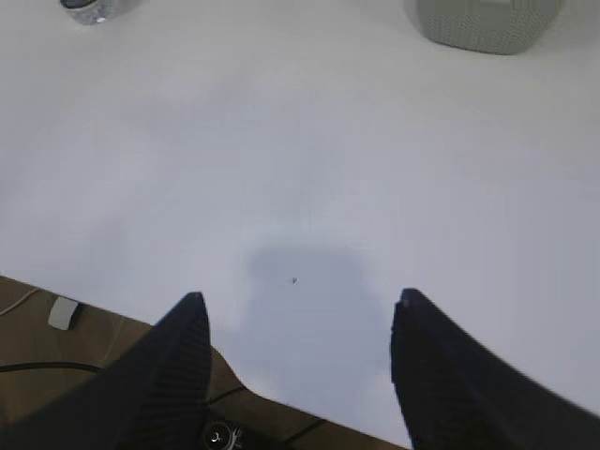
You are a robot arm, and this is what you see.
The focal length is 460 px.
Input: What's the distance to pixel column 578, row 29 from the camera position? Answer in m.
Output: Close to 0.492 m.
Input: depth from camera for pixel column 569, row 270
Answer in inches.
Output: 15.0 in or so.
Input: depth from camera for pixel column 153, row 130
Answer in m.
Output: Maybe 0.501 m.
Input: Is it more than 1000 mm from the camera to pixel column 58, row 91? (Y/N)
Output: N
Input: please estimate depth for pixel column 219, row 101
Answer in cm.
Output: Pixel column 219, row 101 sits about 50.8 cm away.
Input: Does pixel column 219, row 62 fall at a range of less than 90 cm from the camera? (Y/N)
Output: Y
